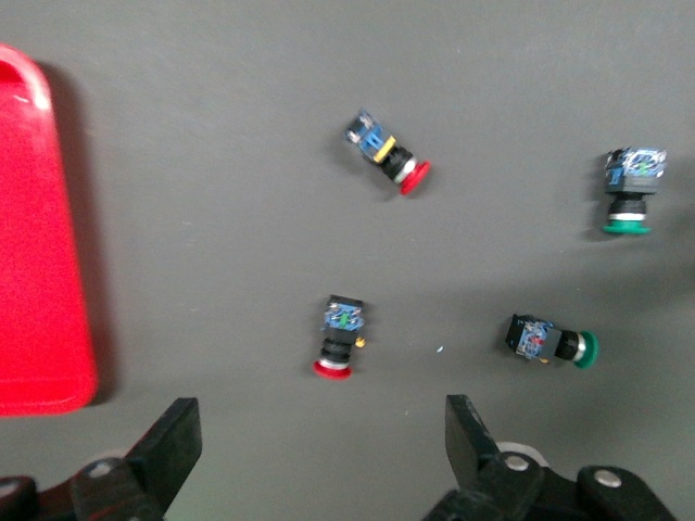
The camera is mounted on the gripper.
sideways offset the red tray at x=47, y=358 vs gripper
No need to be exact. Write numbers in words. left twelve inches
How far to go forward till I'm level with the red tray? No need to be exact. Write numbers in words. ten inches
